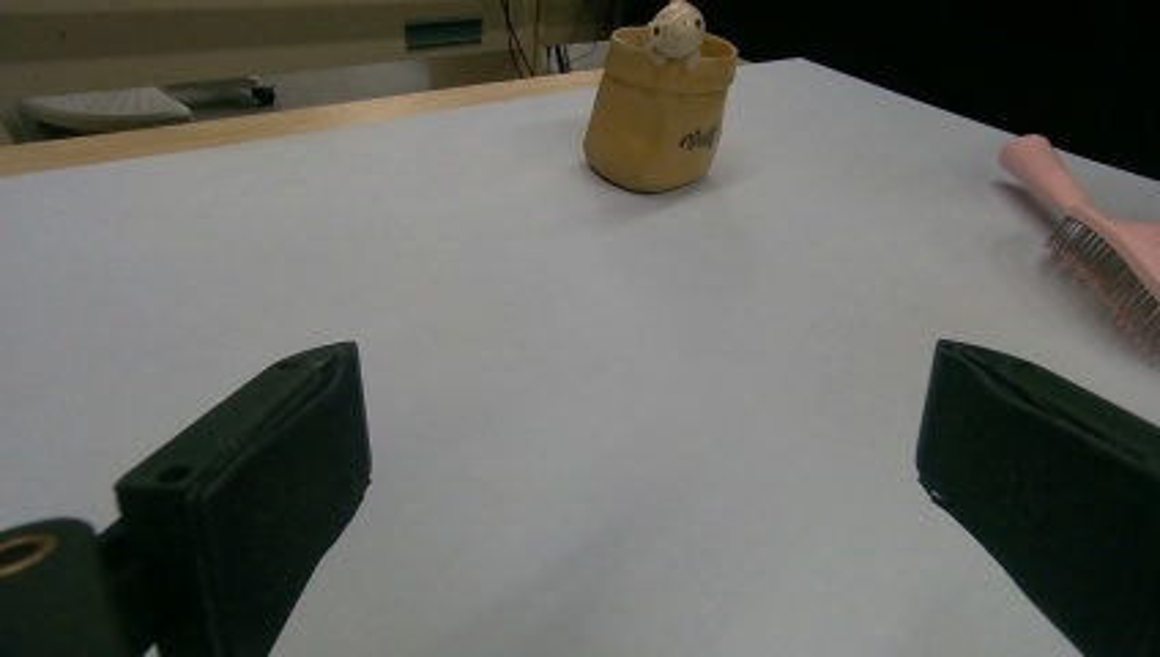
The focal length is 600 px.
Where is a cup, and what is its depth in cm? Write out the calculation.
Position in the image: (657, 116)
Opposite edges: (602, 81), (724, 113)
Size in the image = sqrt((724 - 602)^2 + (113 - 81)^2) = 126 px
Physical size ≈ 7.3 cm
Distance = focal length * physical size / size in the image = 600 * 7.3 / 126 = 34.8 cm
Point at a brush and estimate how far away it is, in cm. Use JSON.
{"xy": [1092, 247], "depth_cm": 31.9}
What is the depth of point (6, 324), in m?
0.218
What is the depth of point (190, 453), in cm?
6.2
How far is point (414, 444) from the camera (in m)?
0.196
